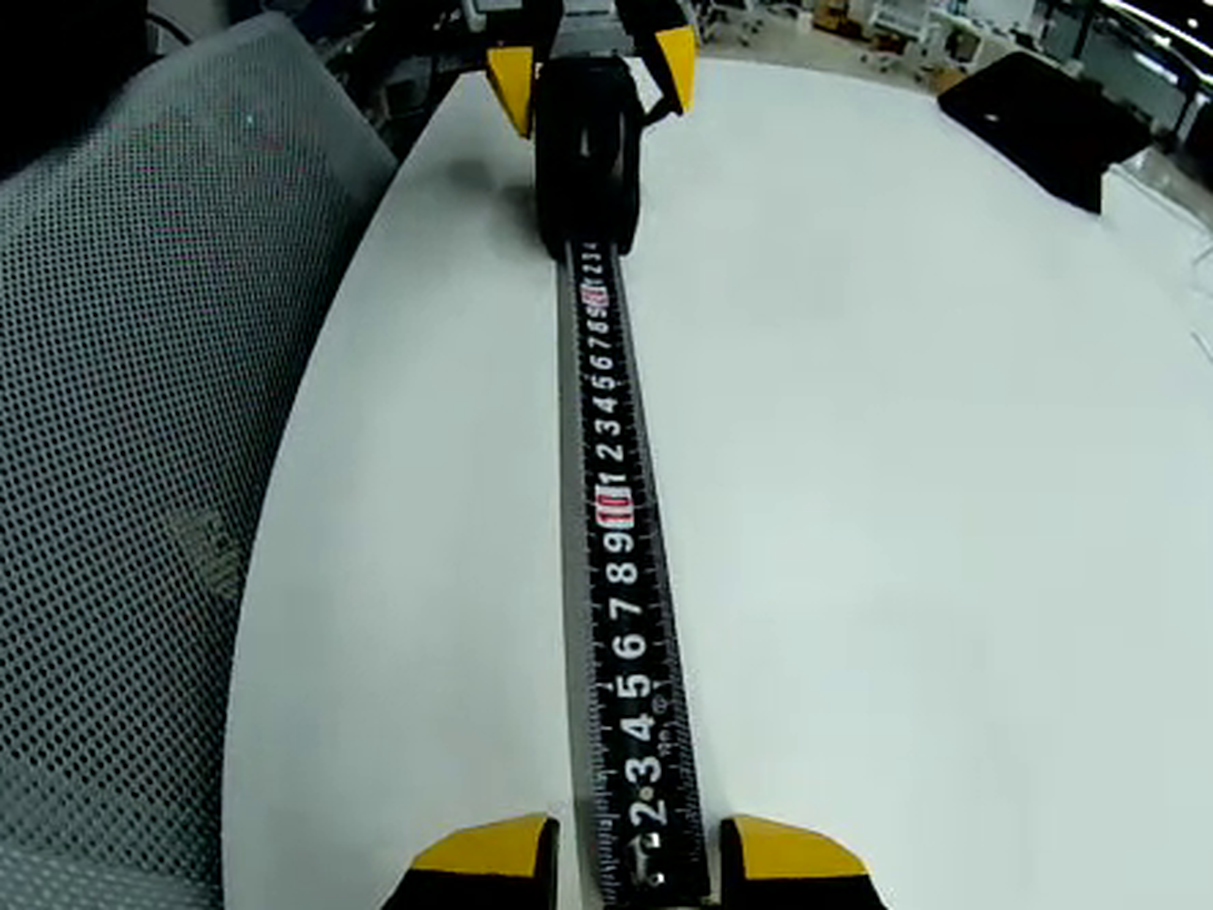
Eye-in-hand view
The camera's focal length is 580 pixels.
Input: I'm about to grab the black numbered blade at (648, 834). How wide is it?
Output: 2.6 centimeters
